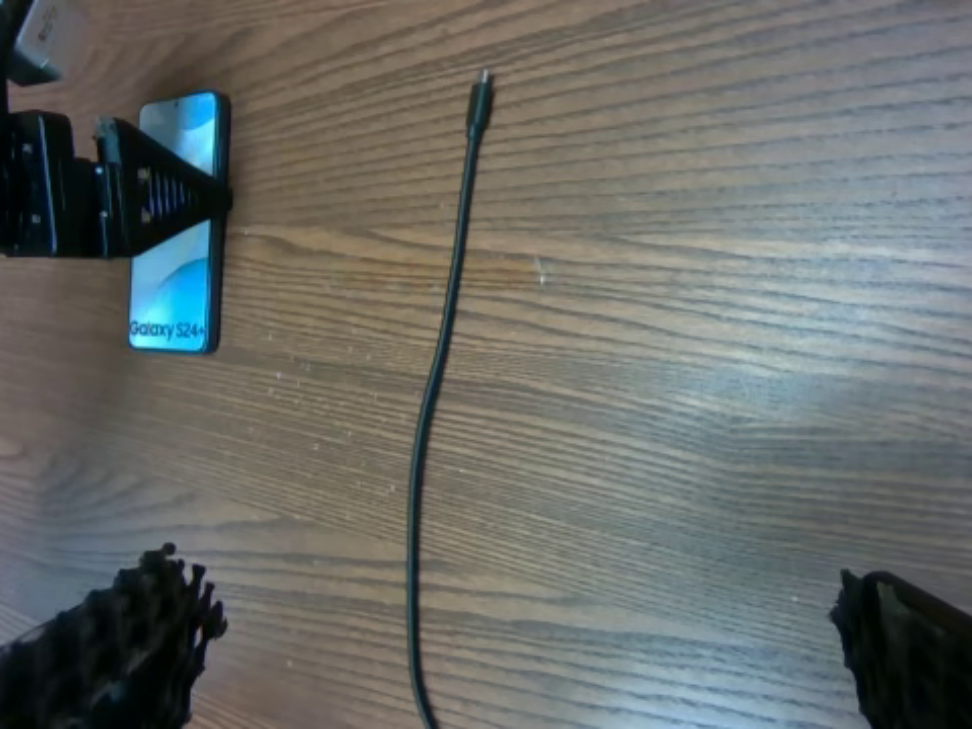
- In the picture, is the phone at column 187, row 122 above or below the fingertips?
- Above.
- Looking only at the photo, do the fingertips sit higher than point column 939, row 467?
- No.
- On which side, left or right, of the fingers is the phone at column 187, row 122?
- Left.
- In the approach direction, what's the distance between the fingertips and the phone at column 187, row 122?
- 13.5in.
